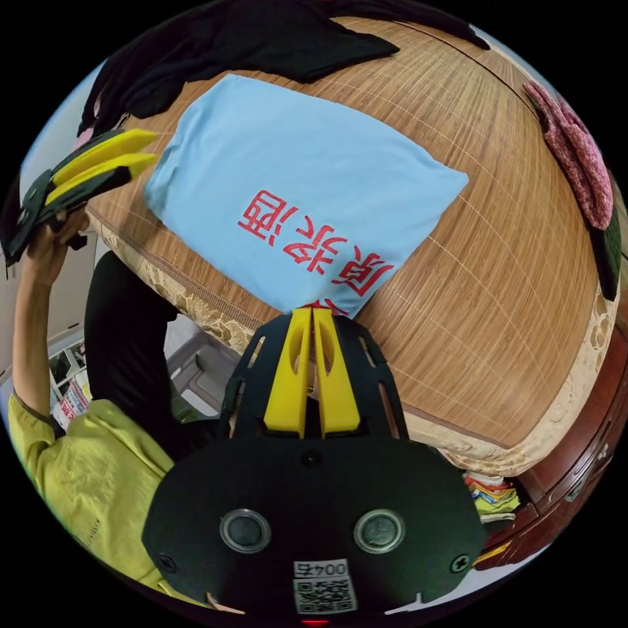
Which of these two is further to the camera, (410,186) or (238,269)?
(238,269)

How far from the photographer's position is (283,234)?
0.661ft

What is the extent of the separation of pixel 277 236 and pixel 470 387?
0.406m

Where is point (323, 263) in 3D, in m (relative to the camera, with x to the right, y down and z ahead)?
(0.011, -0.058, 0.204)

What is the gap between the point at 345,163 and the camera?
0.173 metres

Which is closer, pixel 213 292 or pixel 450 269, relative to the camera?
pixel 450 269

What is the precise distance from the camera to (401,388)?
0.843 ft

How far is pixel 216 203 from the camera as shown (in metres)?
0.199

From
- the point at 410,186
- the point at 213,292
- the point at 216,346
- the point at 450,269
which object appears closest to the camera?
the point at 410,186

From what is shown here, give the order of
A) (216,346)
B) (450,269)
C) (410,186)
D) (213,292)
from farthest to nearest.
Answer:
1. (216,346)
2. (213,292)
3. (450,269)
4. (410,186)

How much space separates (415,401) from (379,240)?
261mm

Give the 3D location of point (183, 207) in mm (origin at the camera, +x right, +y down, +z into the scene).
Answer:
(-191, -156, 202)

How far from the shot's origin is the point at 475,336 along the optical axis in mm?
225

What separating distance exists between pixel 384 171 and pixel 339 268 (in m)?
0.131

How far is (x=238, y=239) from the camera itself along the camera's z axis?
210 millimetres

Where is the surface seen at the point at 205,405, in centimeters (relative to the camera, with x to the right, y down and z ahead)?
(-78.3, 65.3, 108.6)

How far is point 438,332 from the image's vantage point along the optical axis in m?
0.230

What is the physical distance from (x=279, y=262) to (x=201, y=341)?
86.6 cm

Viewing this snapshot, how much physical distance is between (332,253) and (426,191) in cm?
13.9

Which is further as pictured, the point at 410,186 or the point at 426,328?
the point at 426,328

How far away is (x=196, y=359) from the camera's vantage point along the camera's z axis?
1218 mm

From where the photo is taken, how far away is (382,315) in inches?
9.33

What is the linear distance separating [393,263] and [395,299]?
54 mm
